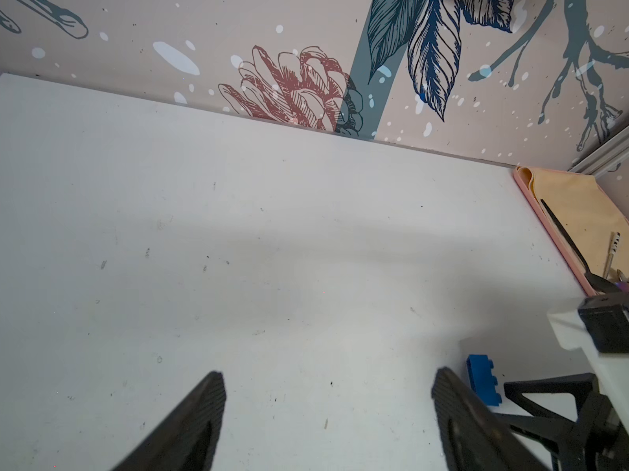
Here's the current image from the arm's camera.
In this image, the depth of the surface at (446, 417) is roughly three inches.
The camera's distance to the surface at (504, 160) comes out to twenty-five inches.
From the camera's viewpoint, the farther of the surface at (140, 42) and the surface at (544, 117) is the surface at (544, 117).
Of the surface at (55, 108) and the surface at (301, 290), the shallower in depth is the surface at (301, 290).
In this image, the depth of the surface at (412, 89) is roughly nineteen inches.
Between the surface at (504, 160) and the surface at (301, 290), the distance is twenty-four inches.
